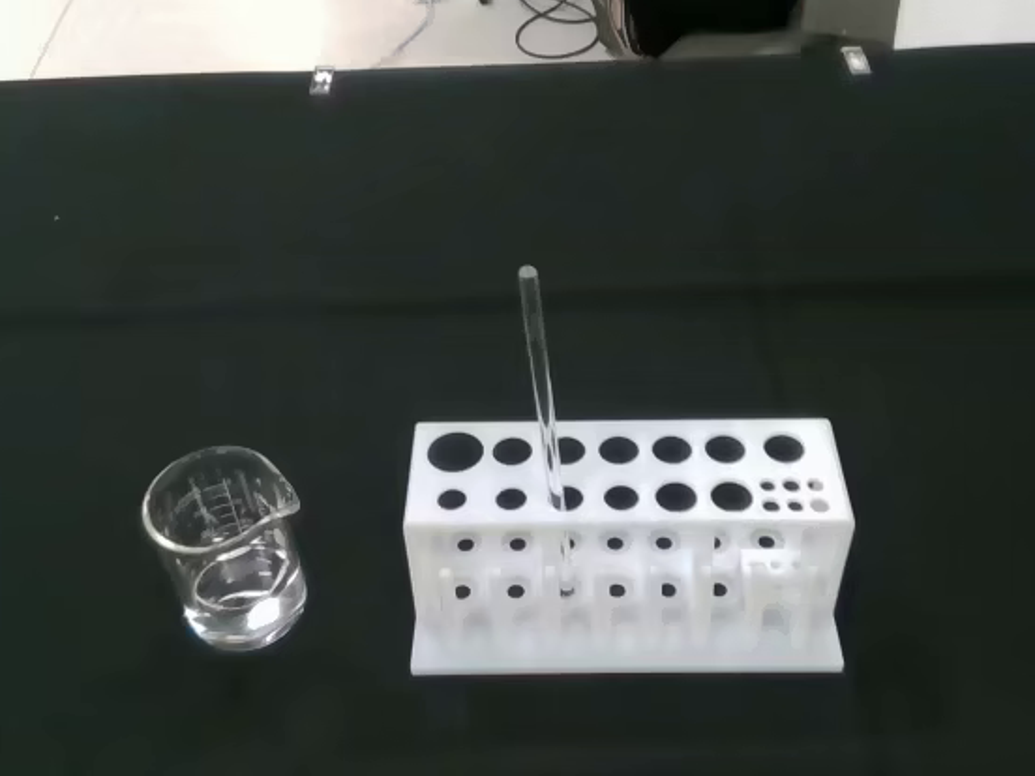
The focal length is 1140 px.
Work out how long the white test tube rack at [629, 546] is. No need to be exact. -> close to 23 cm
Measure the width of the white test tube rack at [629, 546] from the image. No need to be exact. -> Around 13 cm across.
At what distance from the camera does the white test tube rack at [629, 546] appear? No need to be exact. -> The depth is 59 cm.
